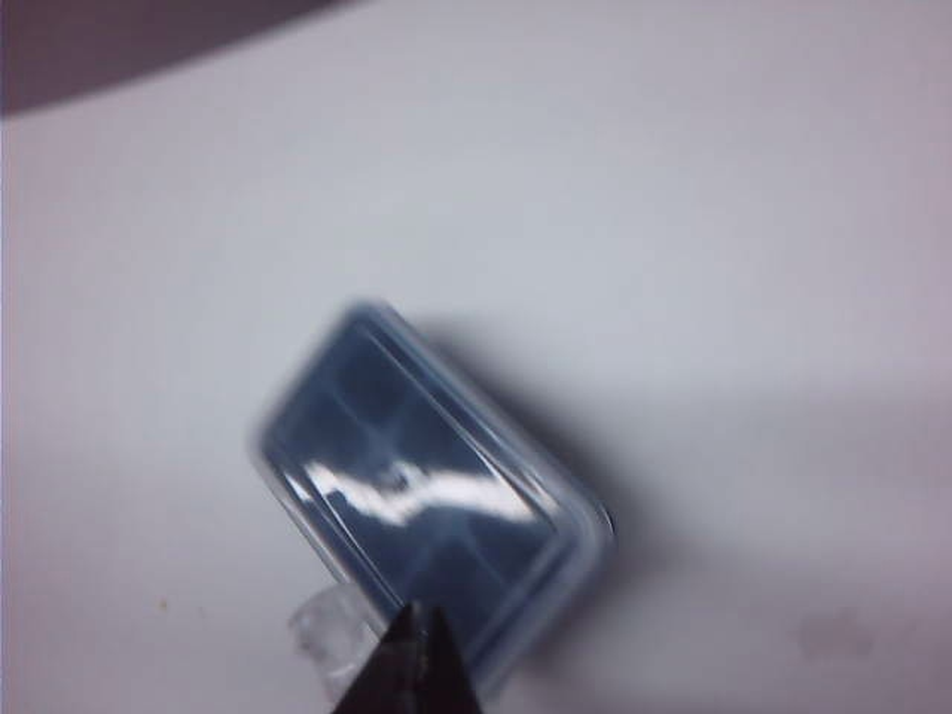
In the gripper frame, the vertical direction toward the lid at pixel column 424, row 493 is down.
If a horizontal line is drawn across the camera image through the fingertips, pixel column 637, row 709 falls below it.
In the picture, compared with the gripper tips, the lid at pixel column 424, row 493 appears higher.
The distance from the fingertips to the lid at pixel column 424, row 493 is 9.5 centimeters.
